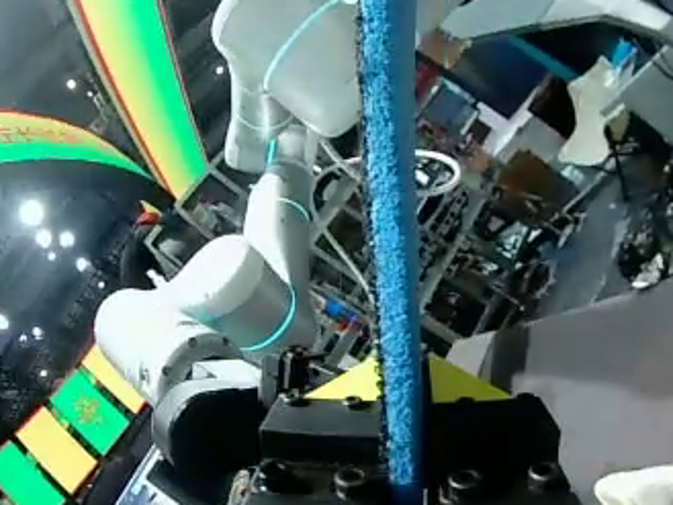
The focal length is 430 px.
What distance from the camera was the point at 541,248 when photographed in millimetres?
2909

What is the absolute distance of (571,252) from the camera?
2.40 metres

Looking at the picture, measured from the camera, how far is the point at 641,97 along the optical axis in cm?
86.0

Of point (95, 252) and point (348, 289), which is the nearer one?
point (348, 289)

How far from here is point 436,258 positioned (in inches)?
98.49

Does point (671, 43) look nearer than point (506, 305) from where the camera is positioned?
Yes

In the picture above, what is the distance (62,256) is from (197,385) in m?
6.62

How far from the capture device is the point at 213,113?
6.66 m

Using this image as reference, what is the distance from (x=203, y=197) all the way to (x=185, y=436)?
7.598ft

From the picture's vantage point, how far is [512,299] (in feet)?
8.30

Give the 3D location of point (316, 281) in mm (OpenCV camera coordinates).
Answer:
(-118, 161, 2446)

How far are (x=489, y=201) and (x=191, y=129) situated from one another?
15.383ft

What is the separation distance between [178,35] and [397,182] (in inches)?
260.01

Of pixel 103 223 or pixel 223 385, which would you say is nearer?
pixel 223 385

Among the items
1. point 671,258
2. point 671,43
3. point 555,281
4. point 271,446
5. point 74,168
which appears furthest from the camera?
point 74,168

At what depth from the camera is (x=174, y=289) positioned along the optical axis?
45.2 centimetres

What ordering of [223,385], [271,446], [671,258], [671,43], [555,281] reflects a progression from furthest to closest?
[555,281] > [671,258] > [671,43] > [223,385] > [271,446]

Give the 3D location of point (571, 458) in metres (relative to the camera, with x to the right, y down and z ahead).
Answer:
(0.223, 0.221, 0.358)

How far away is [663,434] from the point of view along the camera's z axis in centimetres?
25.8

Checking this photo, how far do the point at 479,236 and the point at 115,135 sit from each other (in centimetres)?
498.9

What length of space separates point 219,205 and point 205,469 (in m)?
2.28

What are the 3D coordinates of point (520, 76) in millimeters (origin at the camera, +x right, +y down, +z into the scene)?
(2087, -2034, 4390)

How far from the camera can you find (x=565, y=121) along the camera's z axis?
3.49 metres
